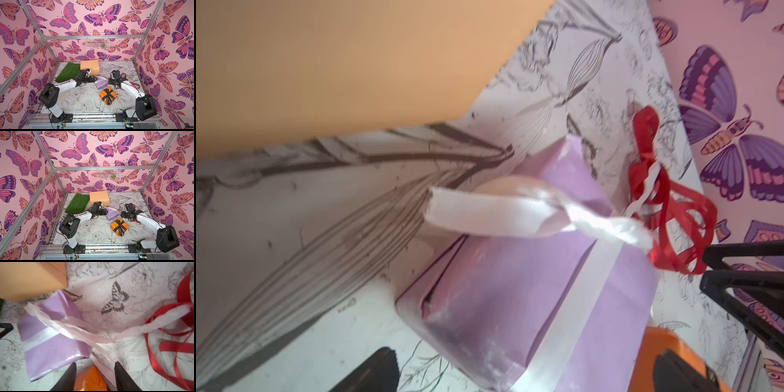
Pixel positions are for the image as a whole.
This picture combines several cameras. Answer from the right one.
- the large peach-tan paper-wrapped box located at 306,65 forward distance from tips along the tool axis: 48 mm.
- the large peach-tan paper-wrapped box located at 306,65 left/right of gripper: Left.
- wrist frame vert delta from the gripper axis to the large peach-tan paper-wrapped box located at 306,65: 90 mm up.
